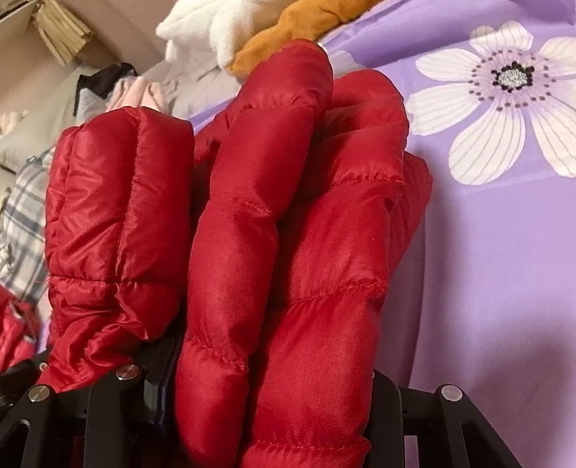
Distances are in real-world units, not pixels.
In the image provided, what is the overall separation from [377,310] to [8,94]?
179.2cm

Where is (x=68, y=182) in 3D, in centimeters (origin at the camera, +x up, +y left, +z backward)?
(1.8, 7.5, -8.4)

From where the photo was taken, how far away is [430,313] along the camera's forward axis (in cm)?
15.0

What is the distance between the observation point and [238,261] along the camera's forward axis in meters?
0.069

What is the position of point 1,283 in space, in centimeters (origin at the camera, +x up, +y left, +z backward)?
(-14.0, 78.4, -56.1)

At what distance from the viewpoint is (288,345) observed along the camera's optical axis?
70mm

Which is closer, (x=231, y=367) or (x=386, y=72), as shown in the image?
(x=231, y=367)

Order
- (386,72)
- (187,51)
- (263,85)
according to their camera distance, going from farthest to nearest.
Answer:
(187,51) → (386,72) → (263,85)

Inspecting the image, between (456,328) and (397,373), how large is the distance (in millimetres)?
39

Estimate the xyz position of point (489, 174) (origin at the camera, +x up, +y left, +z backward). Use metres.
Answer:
(0.040, -0.140, -0.174)

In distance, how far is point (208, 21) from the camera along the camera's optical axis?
38.6 centimetres

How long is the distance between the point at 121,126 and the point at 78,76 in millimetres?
1609

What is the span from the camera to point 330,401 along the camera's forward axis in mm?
57

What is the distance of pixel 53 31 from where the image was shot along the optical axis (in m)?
0.957

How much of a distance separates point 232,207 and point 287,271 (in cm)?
2.2

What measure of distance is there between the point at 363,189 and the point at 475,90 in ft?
0.802

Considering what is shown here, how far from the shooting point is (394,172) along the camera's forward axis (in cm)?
8.1

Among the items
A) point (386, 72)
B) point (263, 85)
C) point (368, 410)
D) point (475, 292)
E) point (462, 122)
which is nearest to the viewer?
point (368, 410)

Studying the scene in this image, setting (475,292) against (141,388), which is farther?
(475,292)

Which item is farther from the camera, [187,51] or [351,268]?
[187,51]

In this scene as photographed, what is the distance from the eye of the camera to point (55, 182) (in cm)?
8.7

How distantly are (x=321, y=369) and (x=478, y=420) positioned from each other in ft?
0.157

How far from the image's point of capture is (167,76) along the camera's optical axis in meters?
0.976
